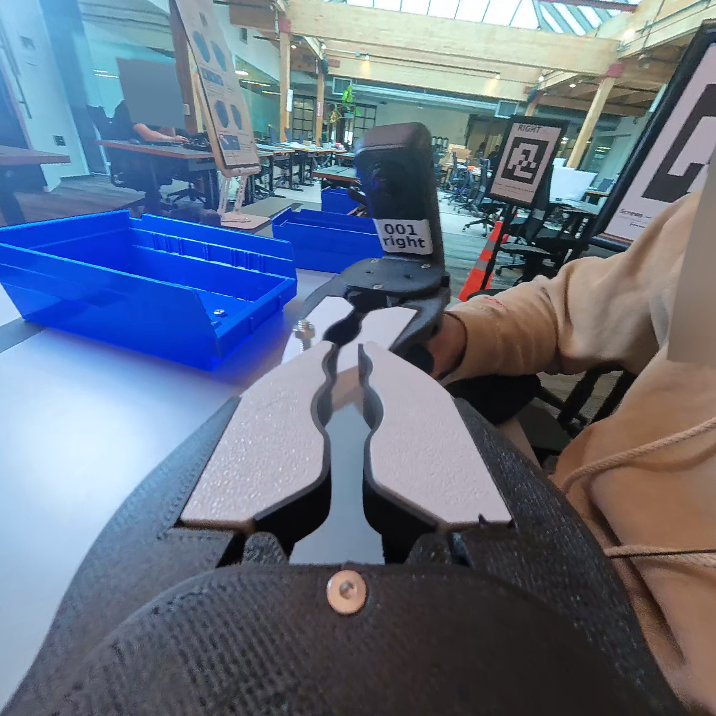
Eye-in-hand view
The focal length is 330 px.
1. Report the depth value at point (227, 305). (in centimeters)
49.9 cm
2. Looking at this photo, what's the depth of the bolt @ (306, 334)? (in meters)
0.181 m
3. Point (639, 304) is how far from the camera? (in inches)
12.5 in
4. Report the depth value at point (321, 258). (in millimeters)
773 mm
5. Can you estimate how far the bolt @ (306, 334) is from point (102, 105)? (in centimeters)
680.9 cm
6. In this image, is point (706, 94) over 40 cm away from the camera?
Yes
